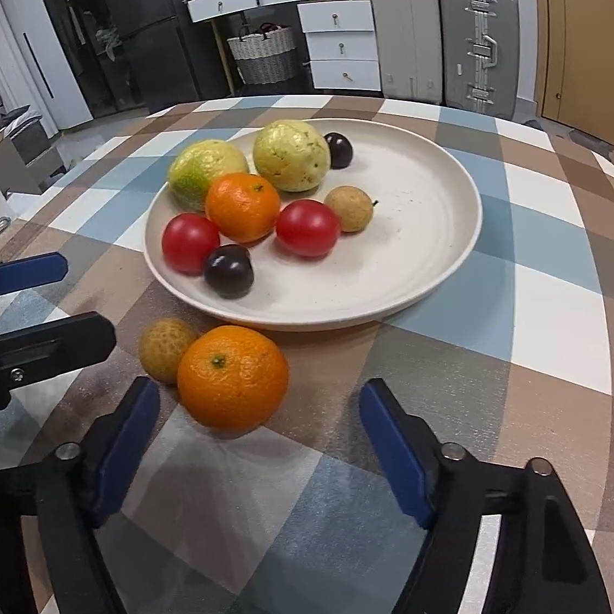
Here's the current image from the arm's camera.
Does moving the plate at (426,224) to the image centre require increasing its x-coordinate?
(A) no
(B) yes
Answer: (A)
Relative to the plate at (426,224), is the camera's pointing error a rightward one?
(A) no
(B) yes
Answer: (A)
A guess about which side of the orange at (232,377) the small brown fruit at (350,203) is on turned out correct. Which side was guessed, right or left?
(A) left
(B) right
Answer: (B)
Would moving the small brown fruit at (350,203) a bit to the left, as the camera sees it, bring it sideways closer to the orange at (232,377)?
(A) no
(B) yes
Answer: (B)
